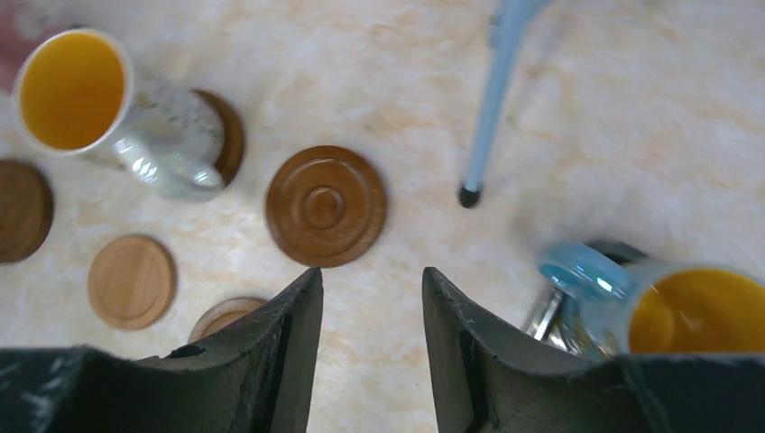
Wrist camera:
Q: Someone behind the camera is looking at the white flower-patterned mug @ (105, 115). Which way should they turn their head to see the blue mug @ (654, 306), left or right?
A: Right
Q: If the robot turns its camera a little to the right, does the white flower-patterned mug @ (105, 115) move toward the middle of the view?
A: No
Q: Plotting raw top-origin pixel (x, y) centers on a standard y-up chart, which point sits nearer the chart's bottom, the blue mug @ (654, 306) or the white flower-patterned mug @ (105, 115)?
A: The white flower-patterned mug
Q: Were the blue mug @ (654, 306) moved across to the gripper's other side, would it appear right of the gripper in the image?
A: No
